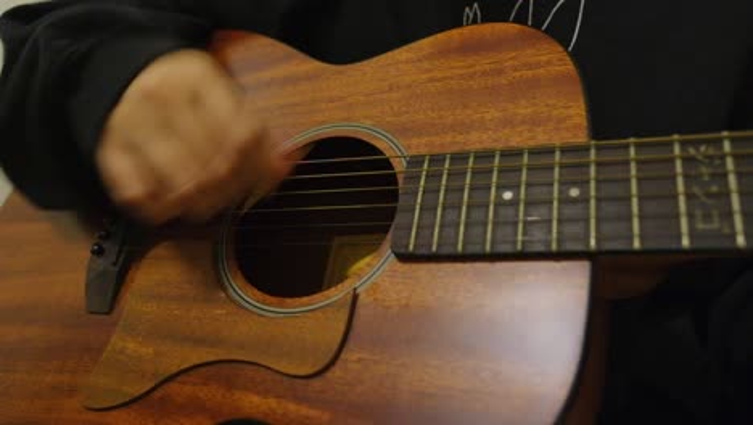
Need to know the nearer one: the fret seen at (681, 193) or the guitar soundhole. The fret.
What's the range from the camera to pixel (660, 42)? About 50.7 centimeters.
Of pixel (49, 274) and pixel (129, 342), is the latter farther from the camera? No.
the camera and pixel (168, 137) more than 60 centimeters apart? No.
